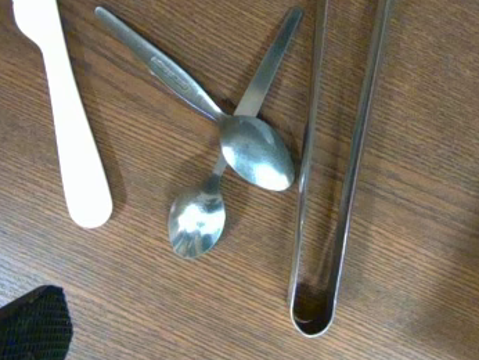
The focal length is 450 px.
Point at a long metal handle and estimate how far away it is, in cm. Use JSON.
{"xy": [165, 69], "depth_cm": 22.9}
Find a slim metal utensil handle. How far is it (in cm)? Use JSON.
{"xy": [313, 327], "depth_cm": 22.9}
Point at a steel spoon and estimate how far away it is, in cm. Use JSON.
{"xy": [254, 148], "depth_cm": 22.0}
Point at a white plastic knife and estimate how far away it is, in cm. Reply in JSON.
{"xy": [36, 11], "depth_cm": 22.6}
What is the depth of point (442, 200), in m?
0.23
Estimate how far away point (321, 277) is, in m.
0.23
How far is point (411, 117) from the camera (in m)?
0.23
